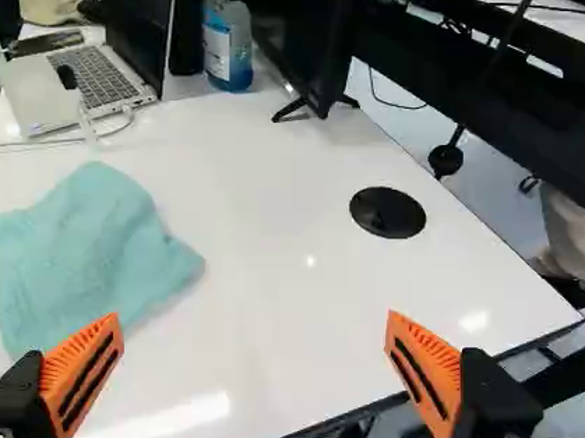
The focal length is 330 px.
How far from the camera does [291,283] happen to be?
13.44 inches

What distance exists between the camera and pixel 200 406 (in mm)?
251

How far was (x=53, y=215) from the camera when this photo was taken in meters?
0.338

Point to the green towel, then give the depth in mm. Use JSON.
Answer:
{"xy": [83, 255], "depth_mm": 314}

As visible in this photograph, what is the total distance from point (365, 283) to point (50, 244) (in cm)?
32.5

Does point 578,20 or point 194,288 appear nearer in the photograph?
point 194,288

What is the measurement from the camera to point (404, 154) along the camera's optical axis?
52.0 centimetres

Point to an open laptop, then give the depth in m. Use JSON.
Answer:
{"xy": [90, 67], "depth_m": 0.634}

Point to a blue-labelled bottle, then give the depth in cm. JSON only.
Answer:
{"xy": [226, 38], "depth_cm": 56.3}

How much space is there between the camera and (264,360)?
283 millimetres

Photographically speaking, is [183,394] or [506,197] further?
[506,197]

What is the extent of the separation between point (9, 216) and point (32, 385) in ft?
1.129

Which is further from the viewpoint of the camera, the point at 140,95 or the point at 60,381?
the point at 140,95

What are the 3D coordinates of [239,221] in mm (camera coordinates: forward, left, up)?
(396, 64, -3)

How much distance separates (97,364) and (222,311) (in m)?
0.174

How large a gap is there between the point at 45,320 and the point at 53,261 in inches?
2.47

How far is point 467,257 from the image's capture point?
38.8cm

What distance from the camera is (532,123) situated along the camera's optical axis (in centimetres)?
49.0

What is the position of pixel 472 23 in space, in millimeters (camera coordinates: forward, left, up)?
(492, -233, 256)

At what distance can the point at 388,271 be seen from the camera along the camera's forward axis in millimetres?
365
